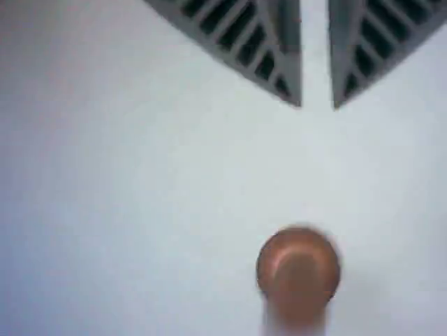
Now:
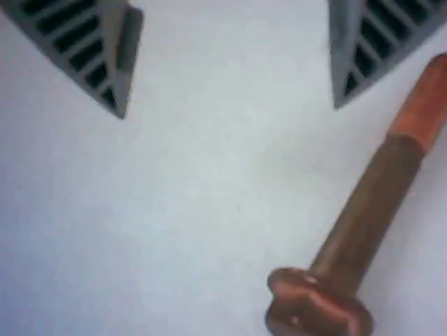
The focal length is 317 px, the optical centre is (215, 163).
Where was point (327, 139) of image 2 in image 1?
[270, 132]
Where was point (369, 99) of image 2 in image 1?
[311, 114]
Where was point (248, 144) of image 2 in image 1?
[209, 109]
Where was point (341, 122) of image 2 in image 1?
[285, 123]
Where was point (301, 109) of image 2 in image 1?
[258, 98]
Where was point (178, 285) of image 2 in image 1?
[109, 212]
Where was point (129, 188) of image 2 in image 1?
[105, 104]
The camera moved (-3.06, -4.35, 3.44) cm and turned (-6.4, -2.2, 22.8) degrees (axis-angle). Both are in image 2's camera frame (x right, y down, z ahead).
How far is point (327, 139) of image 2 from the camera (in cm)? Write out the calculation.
Same point in image 1: (270, 132)
Lens distortion: small
Corrected for the turn = (270, 132) rotated by (6.4, 2.2, -22.8) degrees = (260, 74)
Parallax in x = 260 - 327 = -67 px
Pixels from centre = 260 - 215 = 45 px
Depth = (focal length * move right - pixels from centre * move ahead) / parallax = (317 * (-3.06) - 45 * 3.44) / (-67) = (-970.02 - 154.8) / (-67) = -1124.82 / (-67) = 16.8 cm
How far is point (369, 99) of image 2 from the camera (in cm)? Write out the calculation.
Same point in image 1: (311, 114)
Lens distortion: small
Corrected for the turn = (311, 114) rotated by (6.4, 2.2, -22.8) degrees = (292, 39)
Parallax in x = 292 - 369 = -77 px
Pixels from centre = 292 - 215 = 77 px
Depth = (focal length * move right - pixels from centre * move ahead) / parallax = (317 * (-3.06) - 77 * 3.44) / (-77) = (-970.02 - 264.88) / (-77) = -1234.9 / (-77) = 16.0 cm
